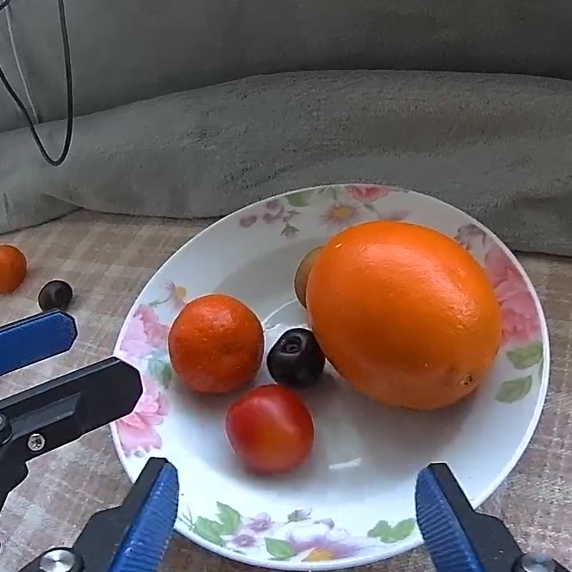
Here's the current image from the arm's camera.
What's the grasp width for the cherry tomato at (271, 431)? No need to be exact. Don't use digits. -> Three centimetres.
Could you estimate how far the floral white plate is from the camera? No need to be exact. Don't use digits. -> Fifteen centimetres.
Between the floral white plate at (343, 510) and the cherry tomato at (271, 431), how far is it? No need to be exact. Don't use digits. -> Four centimetres.
